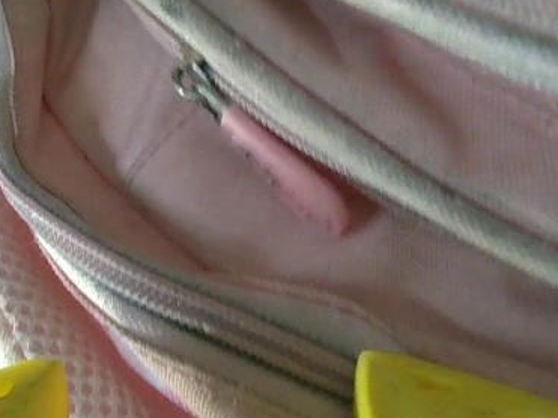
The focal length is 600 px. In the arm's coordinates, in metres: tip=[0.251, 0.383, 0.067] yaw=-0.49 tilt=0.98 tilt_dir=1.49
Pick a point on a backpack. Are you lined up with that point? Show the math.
Backpack: pixel (211, 299)
Spot straight below the gripper: (242, 390)
Offset right in the image ≈ -0.004 m
Offset up in the image ≈ 0.016 m
Image right, in the arm's axes = (cos(yaw), sin(yaw)) = (cos(-0.49), sin(-0.49)) = (0.882, -0.471)
Image up, in the arm's axes = (-sin(yaw), cos(yaw)) = (0.471, 0.882)
Move = offset right · image right + offset up · image up = -0.004 · (0.882, -0.471) + 0.016 · (0.471, 0.882) = (0.004, 0.016) m
Target = tip + move = (0.251, 0.383) + (0.004, 0.016) = (0.255, 0.399) m
Distance to move = √(0.004² + 0.016²) = 0.016 m
Lined up (within 0.02 m)? 0.016 < 0.02, so yes
